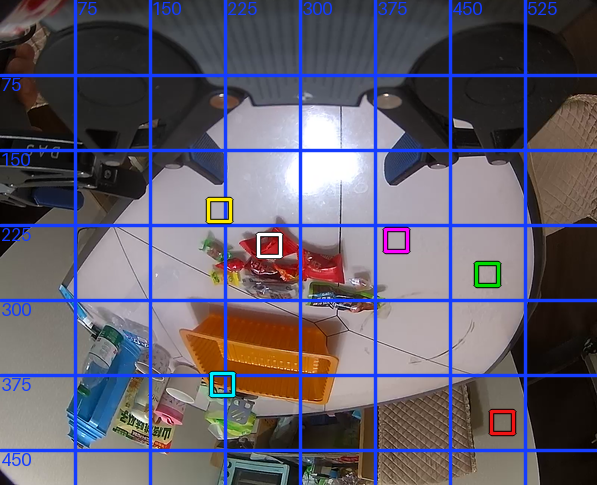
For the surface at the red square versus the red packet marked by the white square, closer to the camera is the red packet marked by the white square.
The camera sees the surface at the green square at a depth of 14 inches.
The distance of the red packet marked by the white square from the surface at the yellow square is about 3 inches.
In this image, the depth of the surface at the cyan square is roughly 22 inches.
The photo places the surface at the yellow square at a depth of 14 inches.
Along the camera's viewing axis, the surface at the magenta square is 14 inches out.
